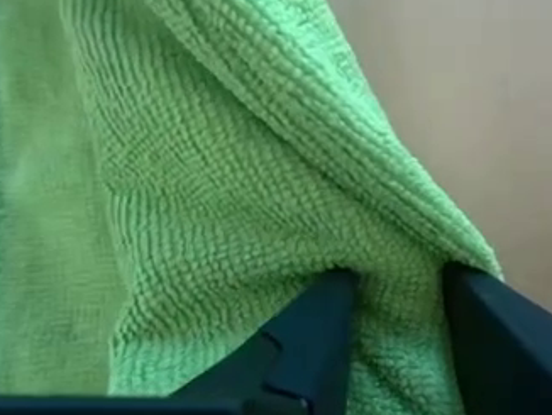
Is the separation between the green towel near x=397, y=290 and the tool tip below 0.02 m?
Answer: yes
